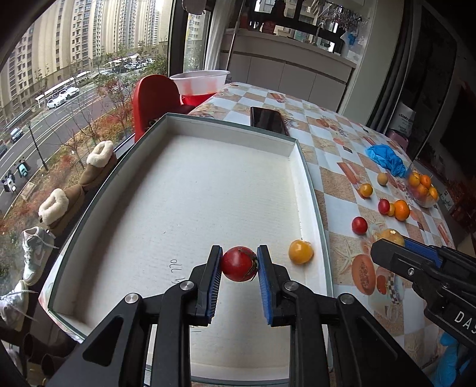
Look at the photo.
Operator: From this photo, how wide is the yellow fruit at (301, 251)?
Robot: It measures about 23 millimeters.
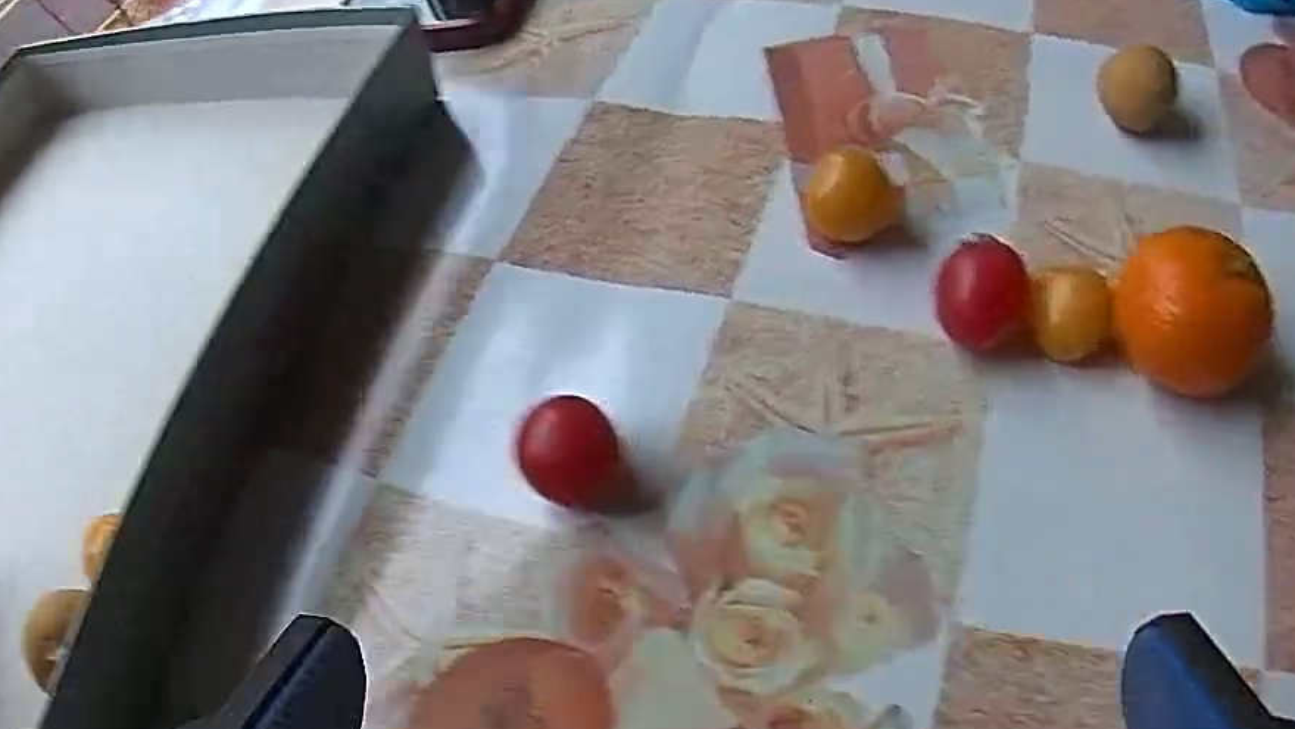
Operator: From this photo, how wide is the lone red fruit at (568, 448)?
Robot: It measures about 20 millimeters.
